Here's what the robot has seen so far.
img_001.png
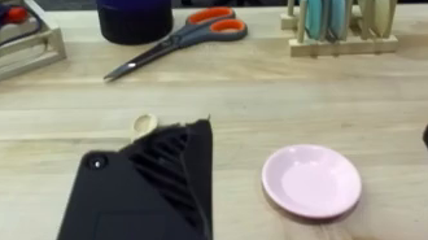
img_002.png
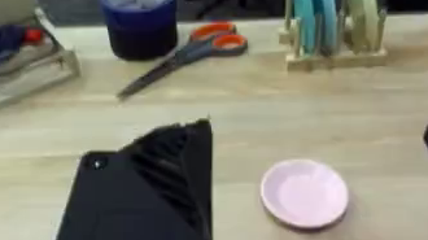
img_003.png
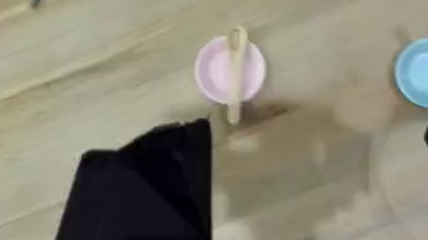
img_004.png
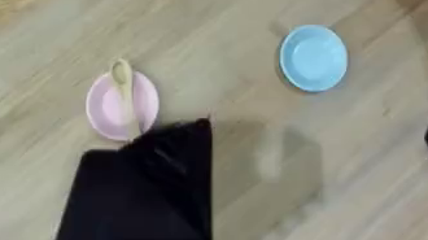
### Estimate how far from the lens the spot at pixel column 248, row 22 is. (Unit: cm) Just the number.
55.3

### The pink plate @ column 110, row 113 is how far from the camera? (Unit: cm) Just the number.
52.5

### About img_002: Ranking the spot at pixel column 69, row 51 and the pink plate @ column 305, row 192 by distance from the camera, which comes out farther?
spot at pixel column 69, row 51

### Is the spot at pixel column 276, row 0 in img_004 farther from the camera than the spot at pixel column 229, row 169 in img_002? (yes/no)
Yes

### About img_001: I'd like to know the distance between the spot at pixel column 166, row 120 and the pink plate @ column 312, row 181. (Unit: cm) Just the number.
15.5

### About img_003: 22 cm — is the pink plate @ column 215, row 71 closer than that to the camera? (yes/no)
No

